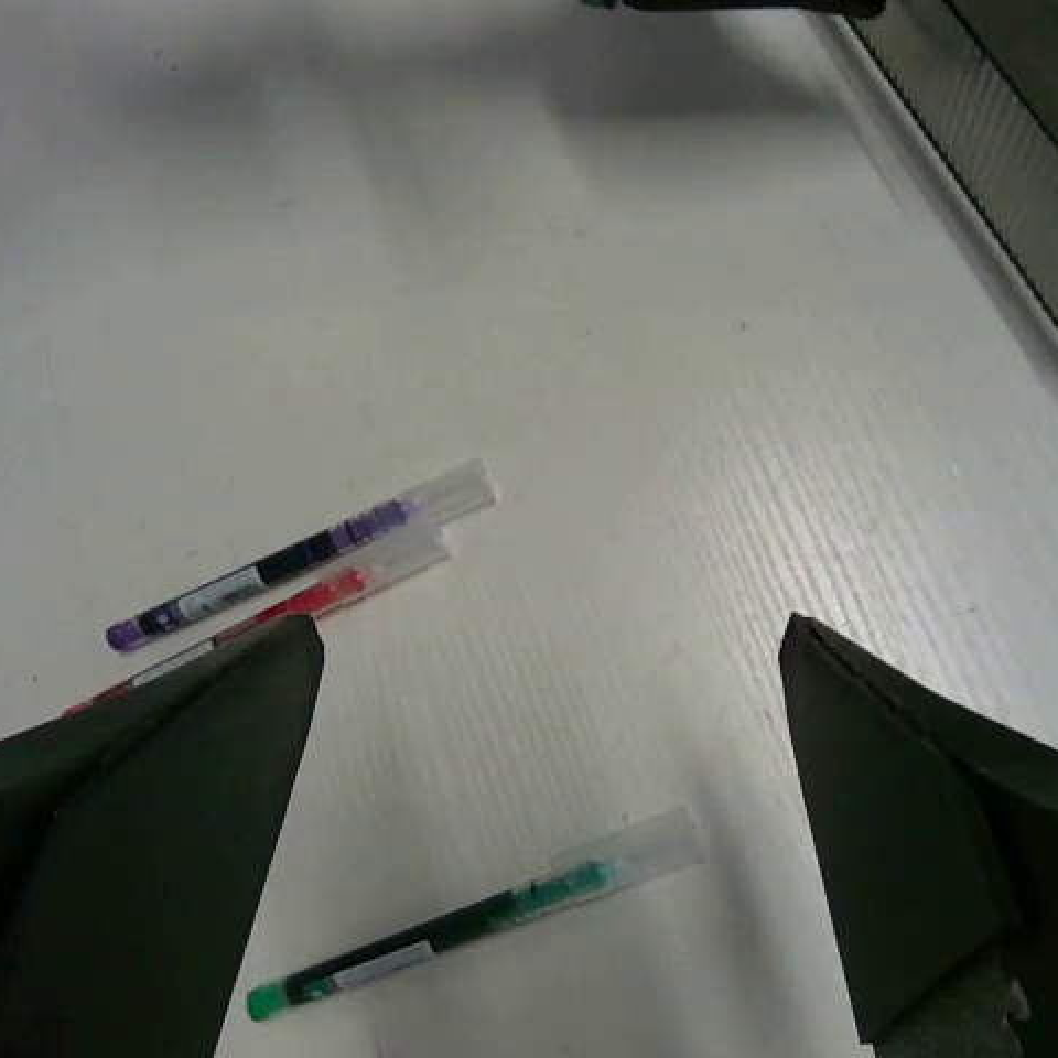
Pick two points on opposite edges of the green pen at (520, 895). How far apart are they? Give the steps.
True size ≈ 14.3 cm
Endpoints: (247, 996), (696, 832)
Apparent size = √((696 − 247)² + (996 − 832)²) = 478 px
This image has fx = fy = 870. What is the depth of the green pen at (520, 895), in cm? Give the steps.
Distance from the camera = focal length × true size / apparent size = 870 × 14.3 / 478 = 26.0 cm
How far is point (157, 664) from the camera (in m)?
0.287
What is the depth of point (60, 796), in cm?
7.7
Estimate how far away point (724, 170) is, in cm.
31.2
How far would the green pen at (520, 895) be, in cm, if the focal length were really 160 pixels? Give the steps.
Distance from the camera = focal length × true size / apparent size = 160 × 14.3 / 478 = 4.8 cm
